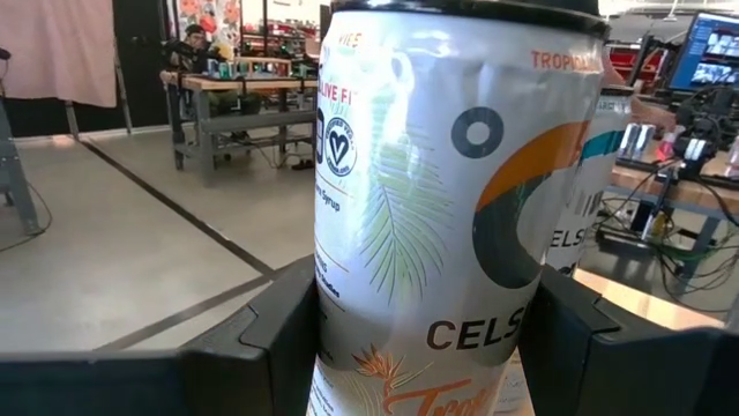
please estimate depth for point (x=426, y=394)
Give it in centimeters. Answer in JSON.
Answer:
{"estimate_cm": 8.0}
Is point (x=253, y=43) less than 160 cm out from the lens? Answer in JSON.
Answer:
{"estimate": false}
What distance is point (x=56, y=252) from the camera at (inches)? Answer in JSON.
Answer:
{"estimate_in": 81.2}
